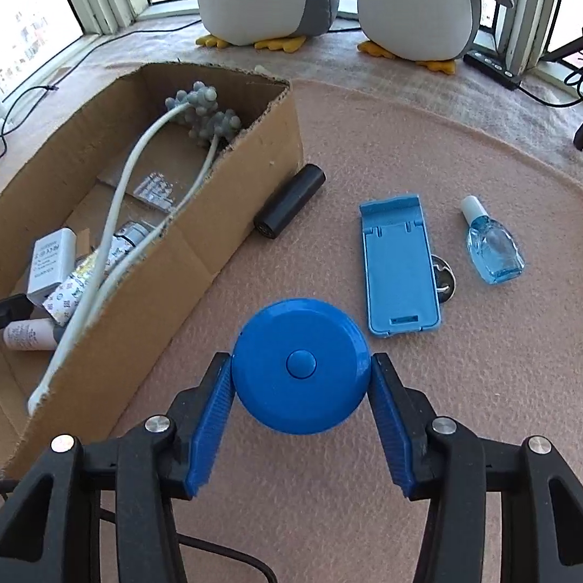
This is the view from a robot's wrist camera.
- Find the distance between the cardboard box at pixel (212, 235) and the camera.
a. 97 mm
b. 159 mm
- b. 159 mm
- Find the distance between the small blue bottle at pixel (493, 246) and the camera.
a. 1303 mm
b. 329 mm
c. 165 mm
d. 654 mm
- c. 165 mm
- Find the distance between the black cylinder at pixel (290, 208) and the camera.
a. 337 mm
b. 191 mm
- b. 191 mm
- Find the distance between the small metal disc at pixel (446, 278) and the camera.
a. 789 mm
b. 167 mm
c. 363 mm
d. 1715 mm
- b. 167 mm
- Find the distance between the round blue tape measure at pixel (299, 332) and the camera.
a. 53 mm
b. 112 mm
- b. 112 mm
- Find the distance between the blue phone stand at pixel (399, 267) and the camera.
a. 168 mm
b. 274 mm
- a. 168 mm
